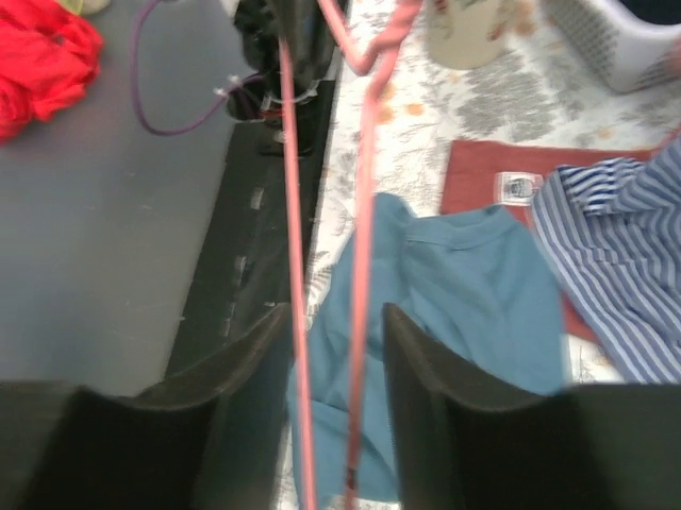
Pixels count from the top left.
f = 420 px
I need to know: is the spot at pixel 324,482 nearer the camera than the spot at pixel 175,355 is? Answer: Yes
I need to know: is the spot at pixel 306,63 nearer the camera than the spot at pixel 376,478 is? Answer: Yes
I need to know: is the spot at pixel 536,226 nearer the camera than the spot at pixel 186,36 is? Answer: Yes
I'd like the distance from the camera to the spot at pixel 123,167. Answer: The distance between the lens and the spot at pixel 123,167 is 21.6 inches.
